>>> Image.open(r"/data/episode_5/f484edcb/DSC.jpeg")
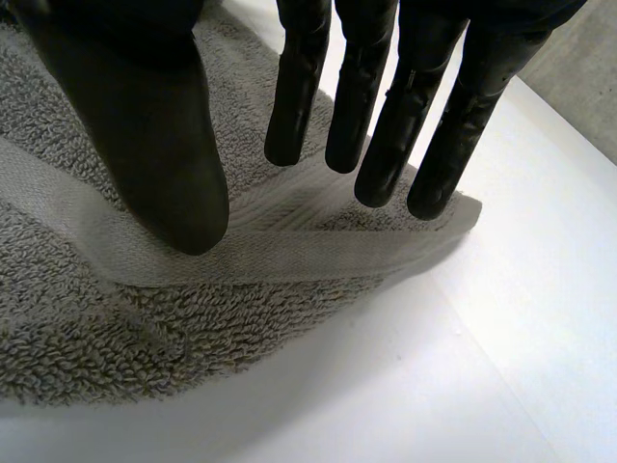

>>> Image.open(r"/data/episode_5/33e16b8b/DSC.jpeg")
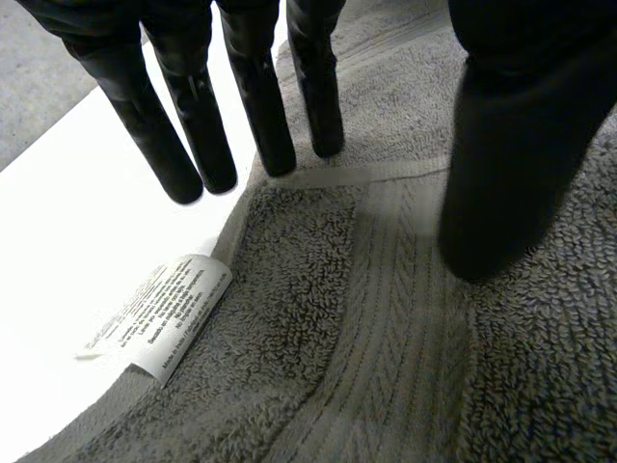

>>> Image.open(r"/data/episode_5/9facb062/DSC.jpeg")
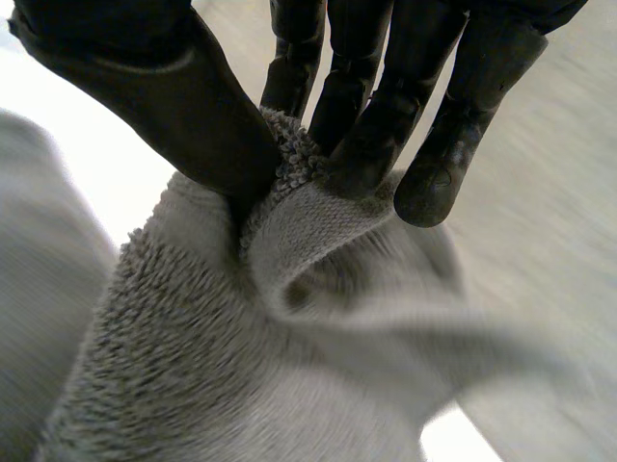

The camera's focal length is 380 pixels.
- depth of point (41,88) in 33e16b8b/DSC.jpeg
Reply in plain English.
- By my estimate, point (41,88) in 33e16b8b/DSC.jpeg is 58.3 cm from the camera.
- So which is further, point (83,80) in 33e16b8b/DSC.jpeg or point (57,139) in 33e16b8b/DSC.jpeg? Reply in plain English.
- Between point (83,80) in 33e16b8b/DSC.jpeg and point (57,139) in 33e16b8b/DSC.jpeg, the object deeper in the scene is point (83,80) in 33e16b8b/DSC.jpeg.
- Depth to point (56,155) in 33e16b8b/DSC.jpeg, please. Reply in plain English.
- From where the picture was taken, point (56,155) in 33e16b8b/DSC.jpeg is about 46.7 cm away.
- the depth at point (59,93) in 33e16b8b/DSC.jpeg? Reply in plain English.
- The range from the camera to point (59,93) in 33e16b8b/DSC.jpeg is 60.4 cm.
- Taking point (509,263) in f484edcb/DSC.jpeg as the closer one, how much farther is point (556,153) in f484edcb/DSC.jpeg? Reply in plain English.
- Relative to the camera, point (556,153) in f484edcb/DSC.jpeg is deeper than point (509,263) in f484edcb/DSC.jpeg by 21.8 cm.
